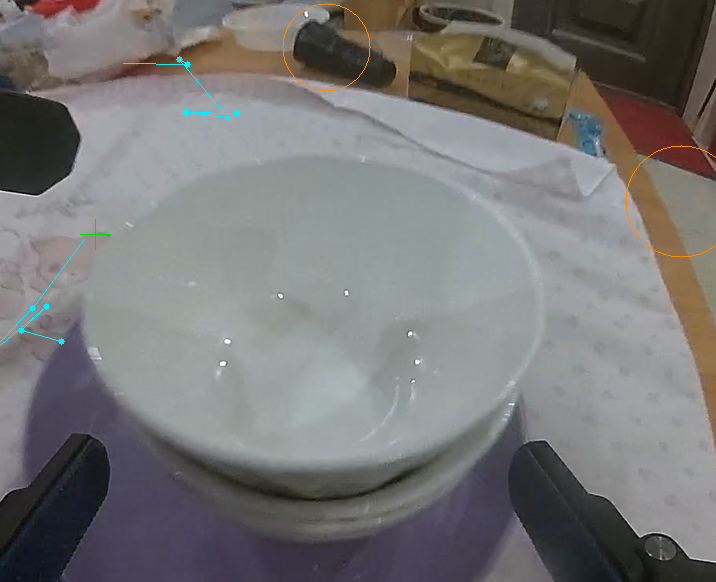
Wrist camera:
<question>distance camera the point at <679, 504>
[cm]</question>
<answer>18.8 centimetres.</answer>
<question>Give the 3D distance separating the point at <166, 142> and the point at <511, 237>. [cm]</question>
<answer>35.0 centimetres.</answer>
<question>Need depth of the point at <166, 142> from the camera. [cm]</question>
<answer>38.7 centimetres.</answer>
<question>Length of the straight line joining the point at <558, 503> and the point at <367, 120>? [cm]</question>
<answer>38.1 centimetres.</answer>
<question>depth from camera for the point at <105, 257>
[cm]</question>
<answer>11.9 centimetres.</answer>
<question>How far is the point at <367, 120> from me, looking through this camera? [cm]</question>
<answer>41.1 centimetres.</answer>
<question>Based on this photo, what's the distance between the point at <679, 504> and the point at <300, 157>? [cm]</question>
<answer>24.2 centimetres.</answer>
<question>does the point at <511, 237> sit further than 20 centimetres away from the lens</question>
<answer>No.</answer>
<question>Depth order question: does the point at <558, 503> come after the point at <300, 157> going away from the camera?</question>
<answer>No.</answer>
